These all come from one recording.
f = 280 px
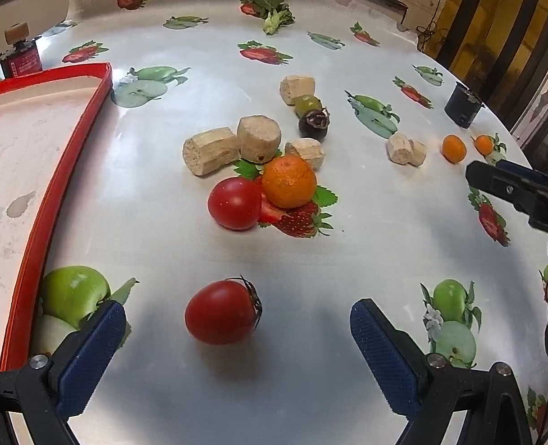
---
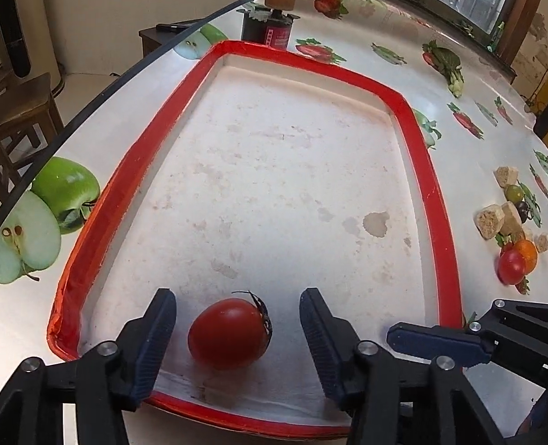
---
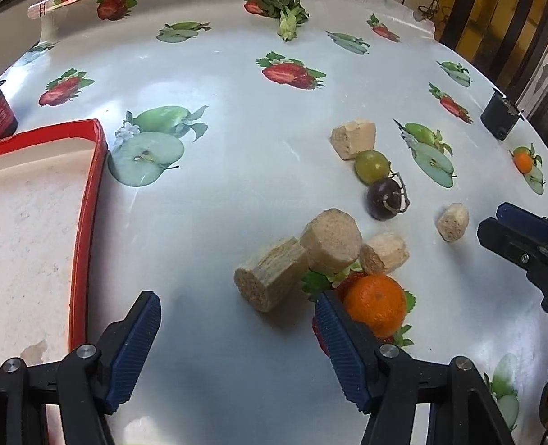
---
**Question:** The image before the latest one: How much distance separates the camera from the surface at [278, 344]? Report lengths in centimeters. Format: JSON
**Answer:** {"value_cm": 13.0}

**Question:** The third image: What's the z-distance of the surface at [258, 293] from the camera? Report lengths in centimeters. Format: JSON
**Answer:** {"value_cm": 13.7}

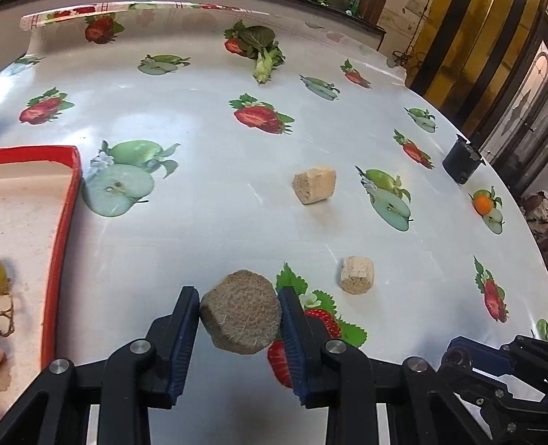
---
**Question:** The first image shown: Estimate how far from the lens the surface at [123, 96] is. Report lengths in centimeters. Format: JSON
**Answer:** {"value_cm": 23.0}

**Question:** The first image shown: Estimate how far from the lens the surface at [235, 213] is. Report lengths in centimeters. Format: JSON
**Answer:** {"value_cm": 15.9}

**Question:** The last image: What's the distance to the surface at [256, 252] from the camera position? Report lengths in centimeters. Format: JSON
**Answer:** {"value_cm": 19.6}

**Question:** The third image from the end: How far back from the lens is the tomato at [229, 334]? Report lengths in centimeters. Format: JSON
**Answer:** {"value_cm": 10.2}

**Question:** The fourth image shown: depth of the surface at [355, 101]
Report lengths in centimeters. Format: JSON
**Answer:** {"value_cm": 45.5}

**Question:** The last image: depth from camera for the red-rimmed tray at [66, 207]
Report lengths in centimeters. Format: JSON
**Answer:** {"value_cm": 13.8}

